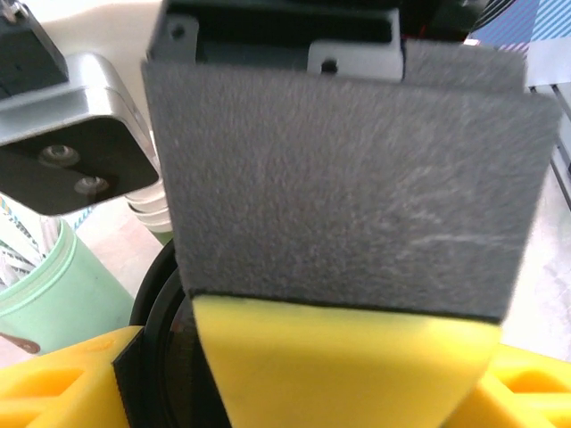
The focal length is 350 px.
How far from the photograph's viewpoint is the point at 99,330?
14.01 inches

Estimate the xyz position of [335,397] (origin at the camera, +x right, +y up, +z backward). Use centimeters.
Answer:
(0.7, -2.4, -4.6)

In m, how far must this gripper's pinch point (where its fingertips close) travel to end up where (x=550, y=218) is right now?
0.430

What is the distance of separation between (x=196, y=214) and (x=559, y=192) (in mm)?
512

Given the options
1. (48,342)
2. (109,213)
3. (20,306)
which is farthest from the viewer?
(109,213)

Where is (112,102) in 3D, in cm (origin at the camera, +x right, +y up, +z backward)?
(-4.4, 3.0, -9.2)

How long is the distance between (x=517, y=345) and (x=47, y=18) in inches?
15.13

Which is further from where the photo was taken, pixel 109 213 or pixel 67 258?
pixel 109 213

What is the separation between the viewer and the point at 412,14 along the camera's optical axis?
7.4 cm

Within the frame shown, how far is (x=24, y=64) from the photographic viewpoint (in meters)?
0.082

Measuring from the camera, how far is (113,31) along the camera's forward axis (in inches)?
3.64

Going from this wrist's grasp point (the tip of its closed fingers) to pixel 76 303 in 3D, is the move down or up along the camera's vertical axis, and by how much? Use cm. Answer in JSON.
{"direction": "down", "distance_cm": 4.8}

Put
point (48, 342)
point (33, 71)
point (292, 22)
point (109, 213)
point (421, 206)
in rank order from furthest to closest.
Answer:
point (109, 213)
point (48, 342)
point (33, 71)
point (292, 22)
point (421, 206)

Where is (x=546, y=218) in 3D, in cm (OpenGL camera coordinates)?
(30.2, -0.4, -39.4)

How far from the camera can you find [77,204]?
0.121 metres

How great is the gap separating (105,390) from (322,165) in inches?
2.52

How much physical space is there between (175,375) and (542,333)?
0.348 metres

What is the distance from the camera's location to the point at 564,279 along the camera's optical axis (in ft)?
1.109

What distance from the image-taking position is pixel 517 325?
31.9 centimetres

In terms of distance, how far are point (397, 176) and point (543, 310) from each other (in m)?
0.375

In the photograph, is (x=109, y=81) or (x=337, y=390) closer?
(x=337, y=390)

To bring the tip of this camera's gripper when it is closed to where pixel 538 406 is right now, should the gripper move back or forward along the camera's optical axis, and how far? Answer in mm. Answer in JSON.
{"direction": "back", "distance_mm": 37}

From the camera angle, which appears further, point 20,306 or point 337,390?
point 20,306

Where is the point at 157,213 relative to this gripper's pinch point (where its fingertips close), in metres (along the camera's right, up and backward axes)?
(-0.127, 0.037, -0.267)

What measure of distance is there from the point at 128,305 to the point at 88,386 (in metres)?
0.368

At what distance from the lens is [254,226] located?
1.63 inches

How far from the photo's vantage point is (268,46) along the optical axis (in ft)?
0.213
